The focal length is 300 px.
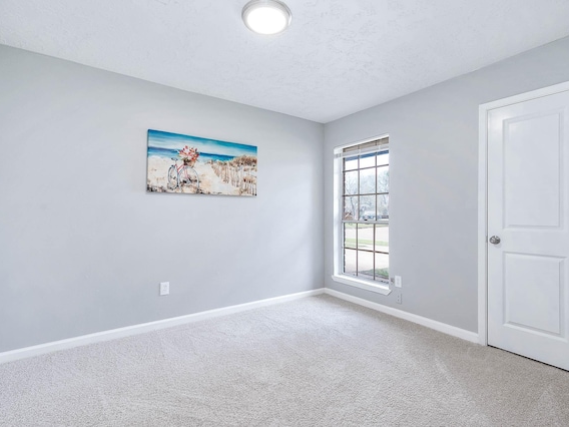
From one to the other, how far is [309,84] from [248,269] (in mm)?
2132

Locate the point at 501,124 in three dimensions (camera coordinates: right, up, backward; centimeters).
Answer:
(182, 74, -247)

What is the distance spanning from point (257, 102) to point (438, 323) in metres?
3.04

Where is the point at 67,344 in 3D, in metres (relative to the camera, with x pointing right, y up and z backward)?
(-1.82, -1.10, -2.56)

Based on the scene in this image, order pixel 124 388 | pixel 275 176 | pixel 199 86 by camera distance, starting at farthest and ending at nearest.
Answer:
1. pixel 275 176
2. pixel 199 86
3. pixel 124 388

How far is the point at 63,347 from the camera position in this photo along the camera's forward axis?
2.54 metres

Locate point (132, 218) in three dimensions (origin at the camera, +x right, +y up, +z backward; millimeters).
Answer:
(-1425, -43, -2860)

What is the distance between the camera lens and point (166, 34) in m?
2.19

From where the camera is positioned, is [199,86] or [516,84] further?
[199,86]

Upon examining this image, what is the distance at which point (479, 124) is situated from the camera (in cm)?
261

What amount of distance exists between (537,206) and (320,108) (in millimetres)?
2394

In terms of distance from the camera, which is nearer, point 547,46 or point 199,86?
point 547,46

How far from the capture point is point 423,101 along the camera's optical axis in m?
3.04

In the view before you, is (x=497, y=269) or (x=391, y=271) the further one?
(x=391, y=271)

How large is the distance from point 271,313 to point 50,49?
313cm

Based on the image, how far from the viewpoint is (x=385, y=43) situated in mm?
2248

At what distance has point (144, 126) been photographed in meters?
2.92

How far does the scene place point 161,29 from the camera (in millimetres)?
2129

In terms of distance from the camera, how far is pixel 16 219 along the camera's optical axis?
2.39m

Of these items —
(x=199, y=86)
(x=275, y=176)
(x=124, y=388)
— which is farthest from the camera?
(x=275, y=176)

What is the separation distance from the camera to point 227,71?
107 inches

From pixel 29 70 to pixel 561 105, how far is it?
4.08m

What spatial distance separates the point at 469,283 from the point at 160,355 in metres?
2.74
